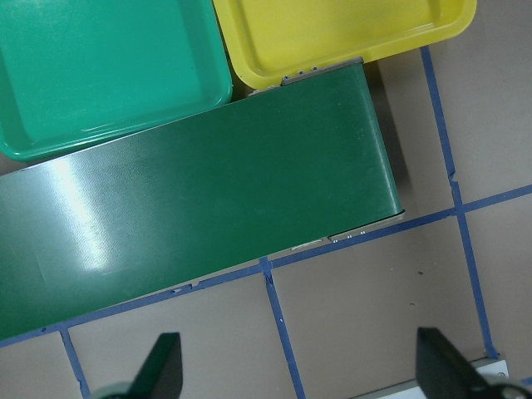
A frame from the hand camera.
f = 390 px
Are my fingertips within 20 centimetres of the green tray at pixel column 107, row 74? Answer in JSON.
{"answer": false}
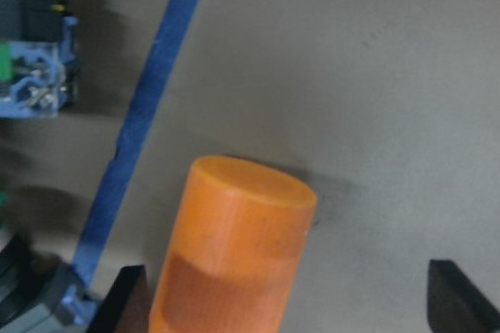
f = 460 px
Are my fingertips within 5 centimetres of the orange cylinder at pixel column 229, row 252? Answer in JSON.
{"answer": true}
